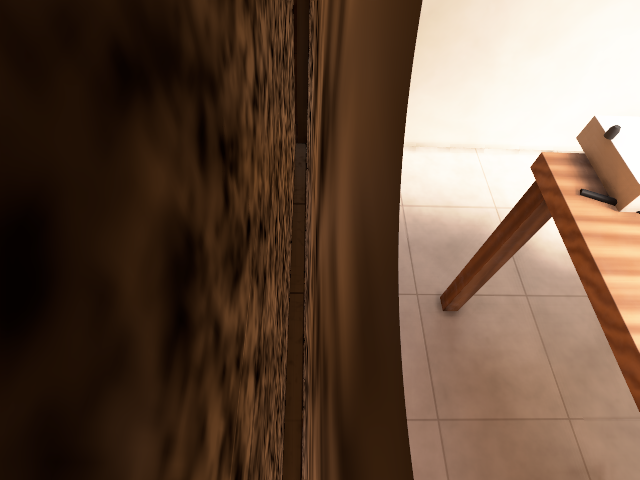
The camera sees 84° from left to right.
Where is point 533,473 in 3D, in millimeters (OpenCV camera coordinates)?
(668, 731, 1113)

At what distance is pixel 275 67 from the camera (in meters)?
0.616

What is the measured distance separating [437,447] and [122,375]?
1281mm

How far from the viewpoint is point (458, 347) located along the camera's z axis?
51.88 inches

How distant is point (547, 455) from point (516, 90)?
145.6cm

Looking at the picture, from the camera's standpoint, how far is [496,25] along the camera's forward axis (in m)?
1.373

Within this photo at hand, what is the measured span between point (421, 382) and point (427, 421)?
12.2 centimetres

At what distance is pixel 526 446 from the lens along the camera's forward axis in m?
1.153

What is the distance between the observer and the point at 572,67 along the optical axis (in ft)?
4.991

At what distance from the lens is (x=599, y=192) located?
0.749 m

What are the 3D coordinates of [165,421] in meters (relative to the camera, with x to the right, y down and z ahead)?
(-0.063, 0.073, 0.144)

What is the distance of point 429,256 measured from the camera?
152.5 cm

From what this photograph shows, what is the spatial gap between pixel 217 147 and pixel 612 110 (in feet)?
7.099

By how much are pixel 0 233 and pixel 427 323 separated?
4.649 ft

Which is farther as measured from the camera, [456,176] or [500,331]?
[456,176]

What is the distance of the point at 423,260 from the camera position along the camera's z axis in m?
1.513

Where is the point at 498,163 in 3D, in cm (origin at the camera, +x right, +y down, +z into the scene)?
(92.8, -39.8, 185.0)

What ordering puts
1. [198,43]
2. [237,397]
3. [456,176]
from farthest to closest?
[456,176]
[237,397]
[198,43]

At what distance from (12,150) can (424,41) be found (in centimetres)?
163.3

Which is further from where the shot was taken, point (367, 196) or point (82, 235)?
point (82, 235)

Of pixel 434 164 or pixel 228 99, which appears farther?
pixel 434 164

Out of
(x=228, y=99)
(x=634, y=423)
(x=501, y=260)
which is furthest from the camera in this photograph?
(x=634, y=423)

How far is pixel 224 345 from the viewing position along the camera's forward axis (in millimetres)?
251
